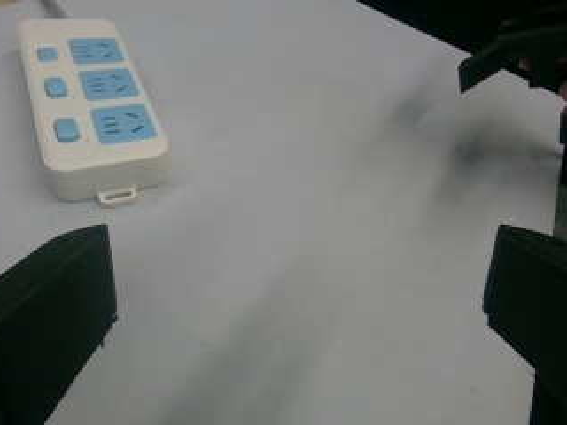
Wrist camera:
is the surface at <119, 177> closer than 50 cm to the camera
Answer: yep
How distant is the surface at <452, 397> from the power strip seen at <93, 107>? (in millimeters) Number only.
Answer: 271
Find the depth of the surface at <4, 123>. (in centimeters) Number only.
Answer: 24.9
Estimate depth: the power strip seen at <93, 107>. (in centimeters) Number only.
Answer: 23.7
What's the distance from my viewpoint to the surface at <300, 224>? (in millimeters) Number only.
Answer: 259
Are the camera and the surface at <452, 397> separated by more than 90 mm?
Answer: yep
